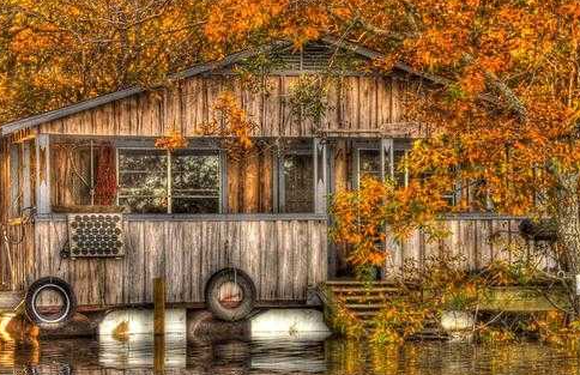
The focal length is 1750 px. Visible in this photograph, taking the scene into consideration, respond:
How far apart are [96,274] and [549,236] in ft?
28.6

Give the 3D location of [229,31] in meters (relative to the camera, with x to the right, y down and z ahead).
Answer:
(-1.29, -3.33, 37.41)

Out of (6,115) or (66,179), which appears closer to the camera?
(66,179)

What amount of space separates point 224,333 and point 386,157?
4.70 m

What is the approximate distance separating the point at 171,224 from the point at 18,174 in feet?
11.4

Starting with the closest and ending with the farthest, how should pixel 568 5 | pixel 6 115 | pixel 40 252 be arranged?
pixel 568 5 → pixel 40 252 → pixel 6 115

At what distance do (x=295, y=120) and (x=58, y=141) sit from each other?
4.61 m

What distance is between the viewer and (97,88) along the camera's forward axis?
46.3 meters

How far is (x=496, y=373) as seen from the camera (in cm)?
2402

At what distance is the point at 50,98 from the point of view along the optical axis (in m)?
46.3

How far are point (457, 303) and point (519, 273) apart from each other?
1102 millimetres

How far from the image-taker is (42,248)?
108ft

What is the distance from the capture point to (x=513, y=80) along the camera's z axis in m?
32.3

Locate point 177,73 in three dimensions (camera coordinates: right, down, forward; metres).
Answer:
(-2.12, -2.15, 33.01)

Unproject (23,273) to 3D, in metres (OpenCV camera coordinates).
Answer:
(-5.12, 1.66, 33.52)

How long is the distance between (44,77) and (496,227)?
52.7 ft

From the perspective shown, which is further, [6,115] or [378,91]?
[6,115]

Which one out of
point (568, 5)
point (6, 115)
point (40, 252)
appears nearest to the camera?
point (568, 5)

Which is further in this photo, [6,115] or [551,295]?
[6,115]

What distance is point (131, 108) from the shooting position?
109 feet

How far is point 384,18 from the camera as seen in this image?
37.9 metres

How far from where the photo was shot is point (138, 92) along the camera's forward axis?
3288 centimetres

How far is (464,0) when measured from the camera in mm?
27711
